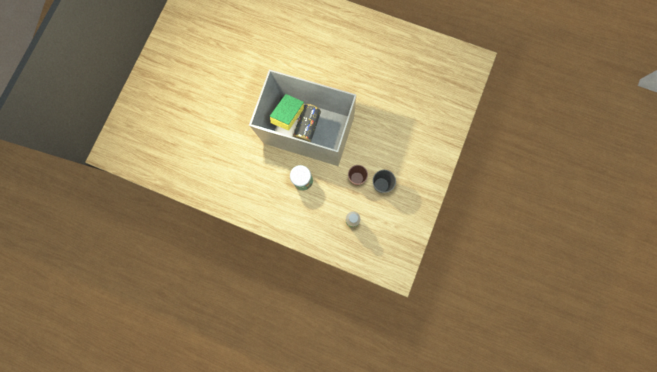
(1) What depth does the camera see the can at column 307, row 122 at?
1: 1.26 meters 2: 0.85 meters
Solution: 1: 1.26 meters
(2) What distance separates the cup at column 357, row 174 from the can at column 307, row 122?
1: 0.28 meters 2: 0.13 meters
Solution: 1: 0.28 meters
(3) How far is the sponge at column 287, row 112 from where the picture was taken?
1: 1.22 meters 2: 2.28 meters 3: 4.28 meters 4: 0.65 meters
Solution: 1: 1.22 meters
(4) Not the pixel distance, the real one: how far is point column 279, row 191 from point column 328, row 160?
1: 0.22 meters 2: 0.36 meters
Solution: 1: 0.22 meters
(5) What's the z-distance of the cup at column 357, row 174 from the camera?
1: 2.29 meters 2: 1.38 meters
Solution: 2: 1.38 meters
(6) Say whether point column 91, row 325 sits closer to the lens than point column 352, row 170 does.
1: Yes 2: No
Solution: 2: No
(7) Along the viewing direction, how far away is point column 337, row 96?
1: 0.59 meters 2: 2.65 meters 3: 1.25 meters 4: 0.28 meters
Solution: 3: 1.25 meters
